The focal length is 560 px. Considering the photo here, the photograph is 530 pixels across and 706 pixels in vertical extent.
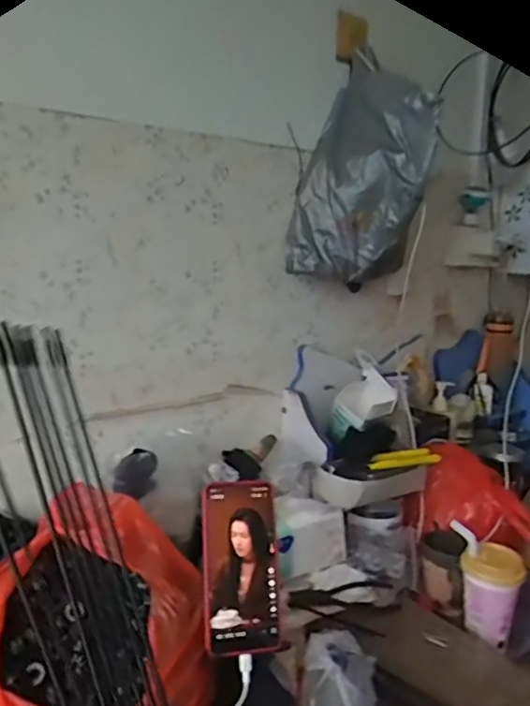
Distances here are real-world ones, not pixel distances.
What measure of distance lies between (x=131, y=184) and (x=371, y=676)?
2.361ft

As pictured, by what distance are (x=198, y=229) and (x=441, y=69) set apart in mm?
797

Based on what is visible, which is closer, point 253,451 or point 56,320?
point 56,320

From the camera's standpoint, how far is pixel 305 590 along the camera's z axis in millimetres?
793

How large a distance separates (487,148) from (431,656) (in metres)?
1.061

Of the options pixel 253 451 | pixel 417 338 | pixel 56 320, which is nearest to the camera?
pixel 56 320

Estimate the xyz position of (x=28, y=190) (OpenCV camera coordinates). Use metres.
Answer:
(-0.316, -0.217, 0.752)

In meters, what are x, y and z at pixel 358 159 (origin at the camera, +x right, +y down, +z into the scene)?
(0.153, -0.317, 0.923)

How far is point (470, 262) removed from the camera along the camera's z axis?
4.199ft

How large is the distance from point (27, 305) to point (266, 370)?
16.93 inches

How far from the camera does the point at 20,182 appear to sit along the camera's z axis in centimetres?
74.6

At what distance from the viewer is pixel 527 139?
1.421 meters

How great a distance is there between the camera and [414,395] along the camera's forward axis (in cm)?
123.5

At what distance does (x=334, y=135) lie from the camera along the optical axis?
99.8cm

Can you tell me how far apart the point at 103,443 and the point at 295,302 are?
42.9cm

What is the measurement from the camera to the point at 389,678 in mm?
652

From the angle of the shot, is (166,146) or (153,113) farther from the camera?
(153,113)

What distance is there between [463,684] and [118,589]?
416 millimetres

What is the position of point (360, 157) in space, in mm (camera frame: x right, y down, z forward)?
(156, -320, 922)

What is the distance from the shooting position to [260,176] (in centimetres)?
97.1

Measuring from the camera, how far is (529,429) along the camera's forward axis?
1.405m

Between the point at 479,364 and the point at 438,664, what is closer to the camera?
the point at 438,664

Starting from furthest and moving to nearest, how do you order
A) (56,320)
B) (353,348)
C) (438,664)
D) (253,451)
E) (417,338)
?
(417,338) → (353,348) → (253,451) → (56,320) → (438,664)
